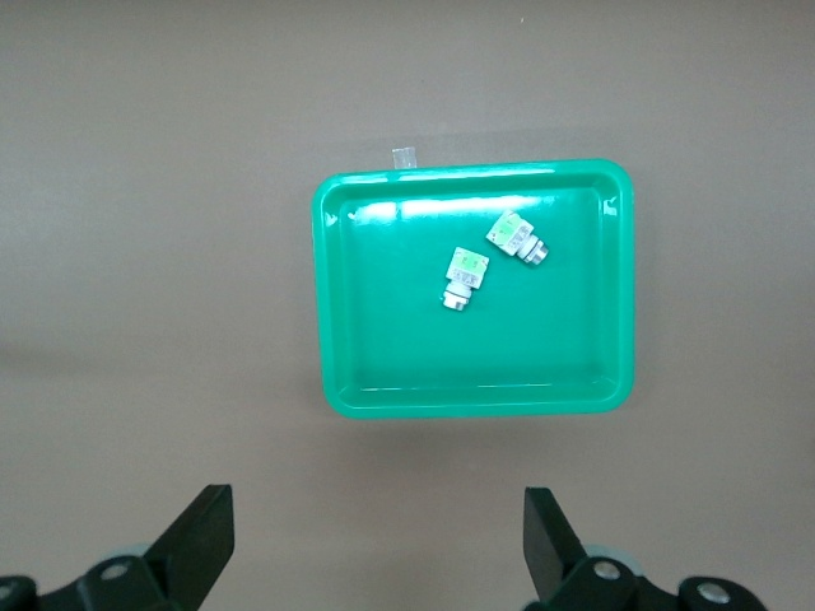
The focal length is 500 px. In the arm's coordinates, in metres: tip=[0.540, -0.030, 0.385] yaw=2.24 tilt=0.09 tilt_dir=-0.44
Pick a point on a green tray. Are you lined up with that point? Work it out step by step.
Green tray: at (541, 340)
Where the gripper would land: (430, 321)
Gap right in the picture ≈ 0.124 m
Gap up in the picture ≈ -0.023 m
Picture right, in the arm's axes = (cos(yaw), sin(yaw)) = (cos(2.24), sin(2.24)) = (-0.620, 0.784)
Picture up, in the arm's axes = (-sin(yaw), cos(yaw)) = (-0.784, -0.620)
Move = gap right × picture right + gap up × picture up = 0.124 × (-0.620, 0.784) + (-0.023) × (-0.784, -0.620) = (-0.059, 0.111) m
Goal = tip + move = (0.540, -0.030) + (-0.059, 0.111) = (0.481, 0.081) m
Distance to move = √((-0.059)² + 0.111²) = 0.126 m
Lined up (within 0.02 m)? 0.126 ≥ 0.02, so no
